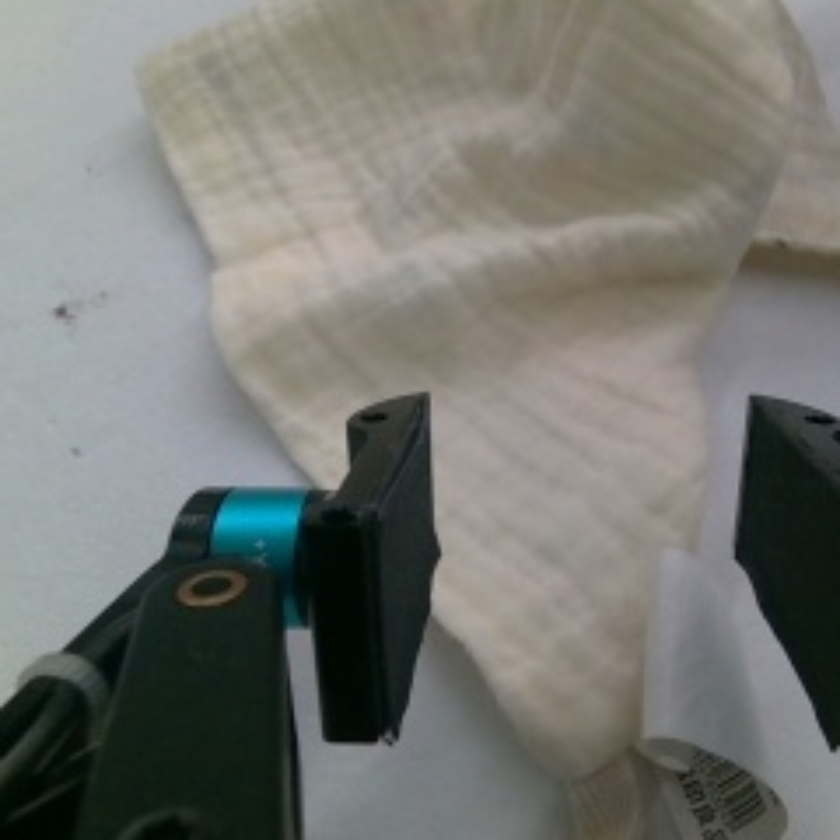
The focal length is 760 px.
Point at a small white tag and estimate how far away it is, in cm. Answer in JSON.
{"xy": [722, 803], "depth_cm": 10.7}
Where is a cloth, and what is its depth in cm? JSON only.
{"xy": [491, 176], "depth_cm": 18.7}
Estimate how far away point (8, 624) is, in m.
0.14
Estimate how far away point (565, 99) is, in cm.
18.3
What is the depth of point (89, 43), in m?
0.26
